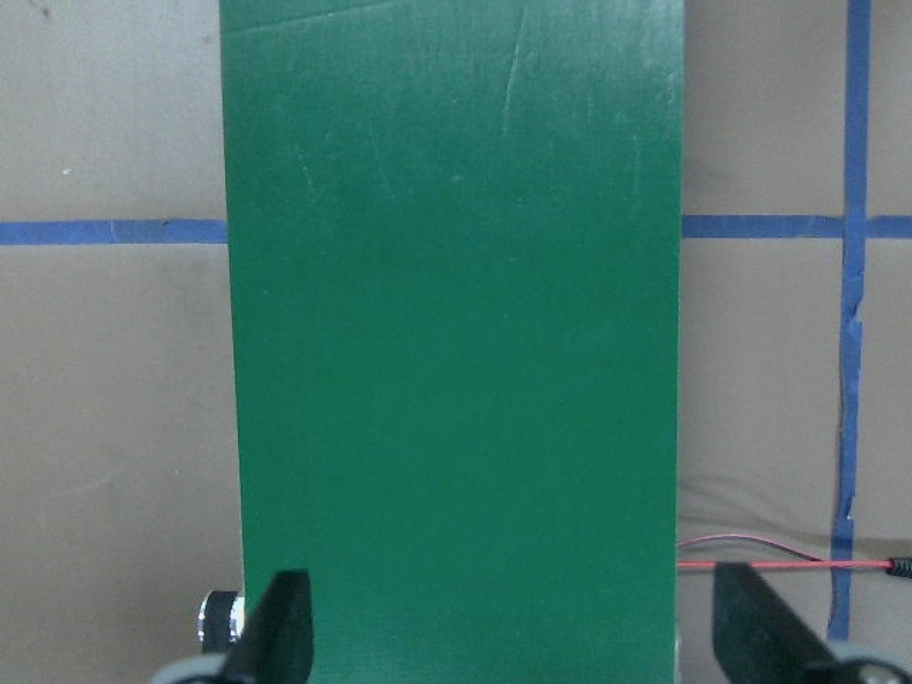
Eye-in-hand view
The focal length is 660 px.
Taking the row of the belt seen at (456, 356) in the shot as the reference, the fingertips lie below it.
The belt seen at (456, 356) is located 8.2cm from the end effector's fingertips.
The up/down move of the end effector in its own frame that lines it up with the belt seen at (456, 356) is 4.6cm up.
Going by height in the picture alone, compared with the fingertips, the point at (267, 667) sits lower.
